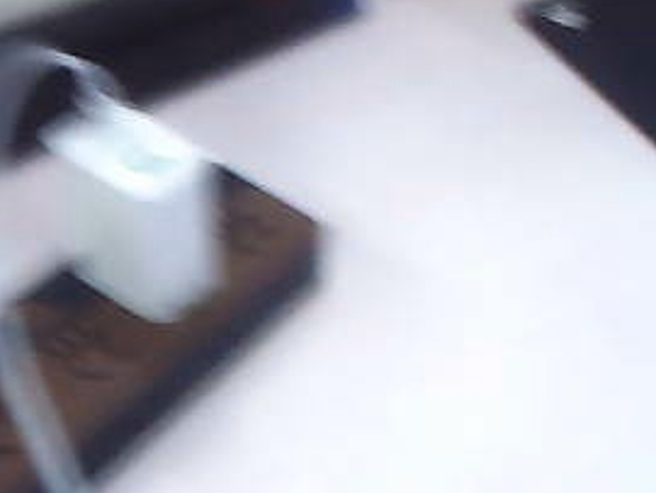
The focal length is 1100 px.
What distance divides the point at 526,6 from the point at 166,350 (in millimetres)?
329

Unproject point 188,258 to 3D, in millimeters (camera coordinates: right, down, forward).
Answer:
(-51, 5, 424)

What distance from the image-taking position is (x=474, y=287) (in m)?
0.50

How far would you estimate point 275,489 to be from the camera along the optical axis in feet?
1.38

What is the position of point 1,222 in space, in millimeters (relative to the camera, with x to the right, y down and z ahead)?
(-141, -9, 512)

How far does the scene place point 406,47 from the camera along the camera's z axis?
0.61 meters

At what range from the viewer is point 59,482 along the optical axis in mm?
392

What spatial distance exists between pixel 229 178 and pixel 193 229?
0.07 meters

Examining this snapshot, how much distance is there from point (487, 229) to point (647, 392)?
11.3 centimetres

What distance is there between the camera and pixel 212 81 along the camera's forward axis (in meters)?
0.58

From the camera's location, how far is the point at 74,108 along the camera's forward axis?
1.766 ft

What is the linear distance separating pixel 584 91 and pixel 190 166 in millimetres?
278

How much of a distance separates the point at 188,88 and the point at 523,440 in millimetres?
254

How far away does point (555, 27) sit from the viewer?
2.057 feet

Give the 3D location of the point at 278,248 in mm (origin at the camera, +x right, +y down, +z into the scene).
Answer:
(-20, 1, 461)

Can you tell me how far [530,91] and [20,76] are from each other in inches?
9.95

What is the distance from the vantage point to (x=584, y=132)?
1.885 ft

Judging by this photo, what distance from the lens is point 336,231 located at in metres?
0.52
